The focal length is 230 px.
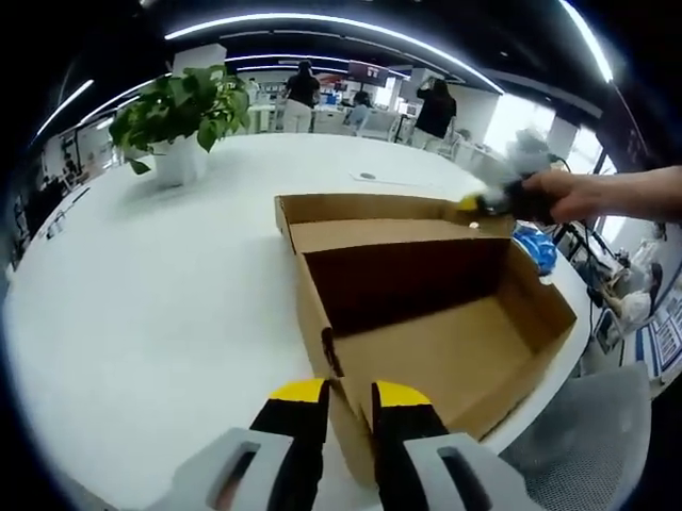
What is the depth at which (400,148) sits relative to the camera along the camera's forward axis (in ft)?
3.035

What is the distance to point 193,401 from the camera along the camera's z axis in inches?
5.33

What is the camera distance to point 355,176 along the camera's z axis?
51.9 centimetres

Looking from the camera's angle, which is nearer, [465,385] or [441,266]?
[465,385]

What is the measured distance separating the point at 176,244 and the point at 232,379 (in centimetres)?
23.0

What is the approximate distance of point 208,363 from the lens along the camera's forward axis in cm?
16.4

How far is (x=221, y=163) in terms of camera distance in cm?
49.4

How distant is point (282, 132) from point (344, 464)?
9.426ft

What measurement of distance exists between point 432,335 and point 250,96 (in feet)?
16.912

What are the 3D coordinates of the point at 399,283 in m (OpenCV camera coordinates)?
(0.045, 0.006, 0.208)

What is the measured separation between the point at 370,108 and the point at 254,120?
4.822 feet

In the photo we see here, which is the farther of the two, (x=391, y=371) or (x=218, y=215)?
(x=218, y=215)

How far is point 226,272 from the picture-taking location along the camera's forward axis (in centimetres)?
24.2

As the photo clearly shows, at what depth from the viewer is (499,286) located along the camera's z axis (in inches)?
10.31

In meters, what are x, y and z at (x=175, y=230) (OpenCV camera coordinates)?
(-0.286, -0.076, 0.278)

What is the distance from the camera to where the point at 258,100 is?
323.6cm

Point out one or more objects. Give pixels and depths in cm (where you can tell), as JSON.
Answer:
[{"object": "shoe box", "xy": [426, 319], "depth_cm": 22.4}, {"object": "white counter", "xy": [137, 308]}, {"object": "lid", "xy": [373, 213], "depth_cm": 30.8}]
